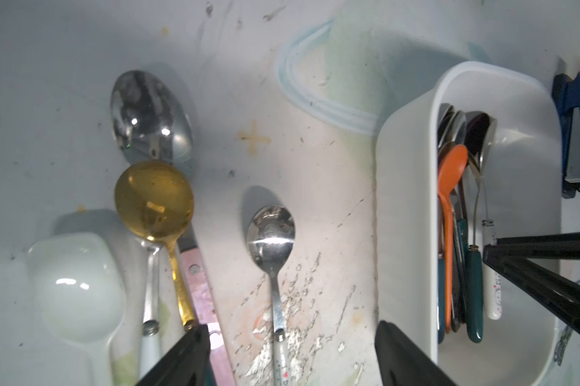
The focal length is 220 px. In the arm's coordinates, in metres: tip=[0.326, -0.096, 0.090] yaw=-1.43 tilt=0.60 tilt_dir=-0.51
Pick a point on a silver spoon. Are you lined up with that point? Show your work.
Silver spoon: at (271, 227)
Going straight down, the gripper lands at: (253, 269)
Error right in the picture ≈ 0.008 m
Error up in the picture ≈ 0.032 m
Picture right, in the arm's axes = (cos(yaw), sin(yaw)) = (cos(-1.43), sin(-1.43)) = (0.140, -0.990)
Picture up, in the arm's axes = (-sin(yaw), cos(yaw)) = (0.990, 0.140)
Move = error right * picture right + error up * picture up = 0.008 * (0.140, -0.990) + 0.032 * (0.990, 0.140) = (0.033, -0.003) m
Goal = tip + move = (0.326, -0.096) + (0.033, -0.003) = (0.359, -0.099) m
Length of the move = sqrt(0.033^2 + (-0.003)^2) = 0.033 m
Lined up (within 0.02 m)? 0.033 >= 0.02, so no
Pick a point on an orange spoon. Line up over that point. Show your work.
Orange spoon: at (455, 159)
Going straight down, the gripper lands at: (253, 269)
Error right in the picture ≈ 0.174 m
Error up in the picture ≈ 0.082 m
Picture right, in the arm's axes = (cos(yaw), sin(yaw)) = (cos(-1.43), sin(-1.43)) = (0.140, -0.990)
Picture up, in the arm's axes = (-sin(yaw), cos(yaw)) = (0.990, 0.140)
Move = error right * picture right + error up * picture up = 0.174 * (0.140, -0.990) + 0.082 * (0.990, 0.140) = (0.106, -0.161) m
Goal = tip + move = (0.326, -0.096) + (0.106, -0.161) = (0.432, -0.257) m
Length of the move = sqrt(0.106^2 + (-0.161)^2) = 0.193 m
Lined up before moving (within 0.02 m)? 0.193 >= 0.02, so no
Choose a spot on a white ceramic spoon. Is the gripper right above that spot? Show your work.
White ceramic spoon: at (72, 267)
Going straight down, the gripper lands at: (253, 269)
Error right in the picture ≈ -0.100 m
Error up in the picture ≈ 0.016 m
Picture right, in the arm's axes = (cos(yaw), sin(yaw)) = (cos(-1.43), sin(-1.43)) = (0.140, -0.990)
Picture up, in the arm's axes = (-sin(yaw), cos(yaw)) = (0.990, 0.140)
Move = error right * picture right + error up * picture up = -0.100 * (0.140, -0.990) + 0.016 * (0.990, 0.140) = (0.002, 0.101) m
Goal = tip + move = (0.326, -0.096) + (0.002, 0.101) = (0.328, 0.005) m
Length of the move = sqrt(0.002^2 + 0.101^2) = 0.101 m
Lined up (within 0.02 m)? 0.101 >= 0.02, so no
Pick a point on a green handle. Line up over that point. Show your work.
Green handle: at (473, 256)
Going straight down, the gripper lands at: (253, 269)
Error right in the picture ≈ 0.216 m
Error up in the picture ≈ -0.005 m (as if seen from straight overhead; perspective puts the point's pixel above the landing spot)
Picture right, in the arm's axes = (cos(yaw), sin(yaw)) = (cos(-1.43), sin(-1.43)) = (0.140, -0.990)
Picture up, in the arm's axes = (-sin(yaw), cos(yaw)) = (0.990, 0.140)
Move = error right * picture right + error up * picture up = 0.216 * (0.140, -0.990) + (-0.005) * (0.990, 0.140) = (0.025, -0.215) m
Goal = tip + move = (0.326, -0.096) + (0.025, -0.215) = (0.351, -0.311) m
Length of the move = sqrt(0.025^2 + (-0.215)^2) = 0.216 m
Lined up before moving (within 0.02 m)? 0.216 >= 0.02, so no
